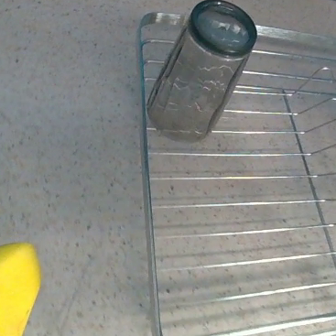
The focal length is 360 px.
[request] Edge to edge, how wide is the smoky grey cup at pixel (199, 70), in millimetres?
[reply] I'd estimate 68 mm.
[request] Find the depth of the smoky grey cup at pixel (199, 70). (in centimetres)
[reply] Looks like 31.0 cm.
